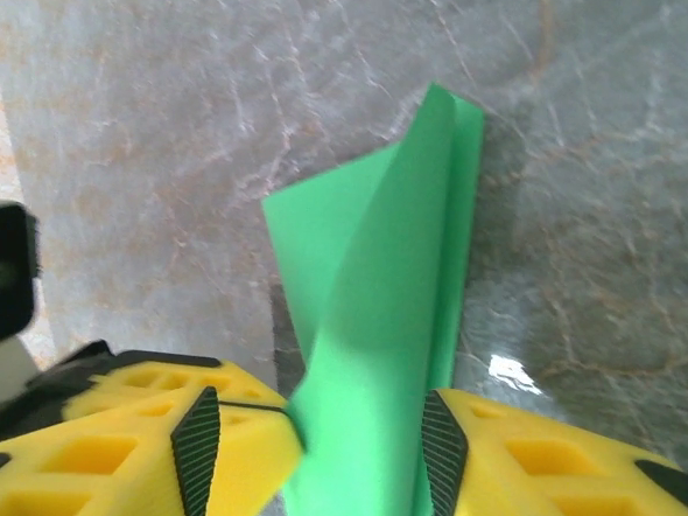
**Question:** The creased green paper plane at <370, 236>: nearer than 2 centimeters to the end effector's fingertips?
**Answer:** No

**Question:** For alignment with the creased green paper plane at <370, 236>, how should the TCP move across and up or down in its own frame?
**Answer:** Right 1.1 centimeters, then up 2.8 centimeters

